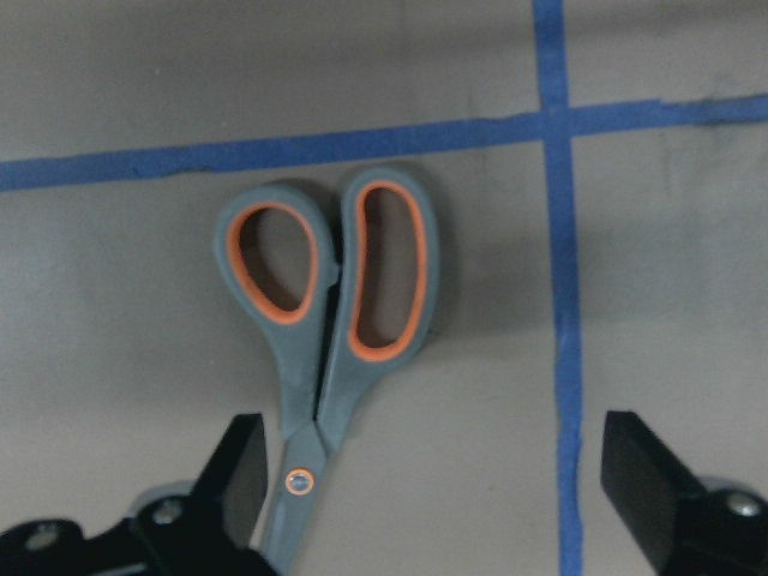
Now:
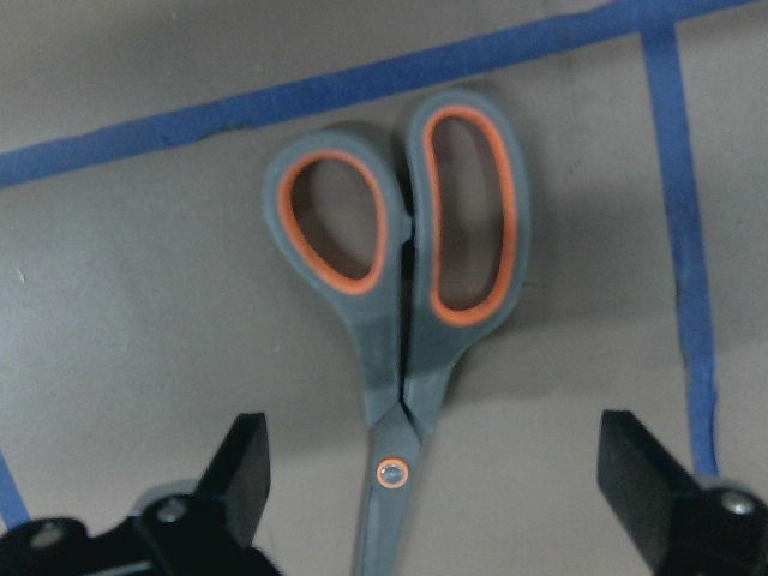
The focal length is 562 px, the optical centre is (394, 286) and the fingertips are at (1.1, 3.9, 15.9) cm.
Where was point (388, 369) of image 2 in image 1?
[306, 391]
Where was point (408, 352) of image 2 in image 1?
[324, 378]
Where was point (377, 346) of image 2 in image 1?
[298, 370]
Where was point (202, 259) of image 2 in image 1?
[154, 278]
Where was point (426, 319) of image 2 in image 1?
[342, 353]
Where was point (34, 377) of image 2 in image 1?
out of view
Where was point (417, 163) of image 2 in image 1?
[349, 222]
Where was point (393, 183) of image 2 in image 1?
[326, 236]
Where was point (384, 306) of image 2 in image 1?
[308, 337]
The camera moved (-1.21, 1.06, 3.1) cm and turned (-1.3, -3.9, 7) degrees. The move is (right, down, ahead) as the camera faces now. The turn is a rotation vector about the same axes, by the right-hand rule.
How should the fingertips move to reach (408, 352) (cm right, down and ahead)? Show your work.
Same point in image 1: (324, 378)
Lens distortion: small
Without the rotation = (324, 378) rotated by (1.3, 3.9, -7) degrees = (373, 370)
Disparity in x = 373 - 408 = -35 px
Pixels from centre = 373 - 394 = -21 px
Depth = (focal length * move right - pixels from centre * move ahead) / disparity = (562 * (-1.21) - (-21) * 3.1) / (-35) = (-680.02 - (-65.1)) / (-35) = -614.92 / (-35) = 17.6 cm
Right of the camera = (x - centre x) * depth / focal length = (408 - 394) * 17.6 / 562 = 0.4 cm
Down from the camera = (y - centre y) * depth / focal length = (352 - 286) * 17.6 / 562 = 2.1 cm
Offset = (right, down, depth) - fingertips = (0.4, 2.1, 17.6) - (1.1, 3.9, 15.9) = (-0.7, -1.8, 1.7) cm
If I closed now, would that point be between the fingertips? no
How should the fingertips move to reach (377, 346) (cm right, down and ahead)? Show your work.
Same point in image 1: (298, 370)
Lens distortion: small
Without the rotation = (298, 370) rotated by (1.3, 3.9, -7) degrees = (347, 365)
Disparity in x = 347 - 377 = -30 px
Pixels from centre = 347 - 394 = -47 px
Depth = (focal length * move right - pixels from centre * move ahead) / disparity = (562 * (-1.21) - (-47) * 3.1) / (-30) = (-680.02 - (-145.7)) / (-30) = -534.32 / (-30) = 17.8 cm
Right of the camera = (x - centre x) * depth / focal length = (377 - 394) * 17.8 / 562 = -0.5 cm
Down from the camera = (y - centre y) * depth / focal length = (346 - 286) * 17.8 / 562 = 1.9 cm
Offset = (right, down, depth) - fingertips = (-0.5, 1.9, 17.8) - (1.1, 3.9, 15.9) = (-1.6, -2.0, 1.9) cm
If I closed now, would that point be between the fingertips? no
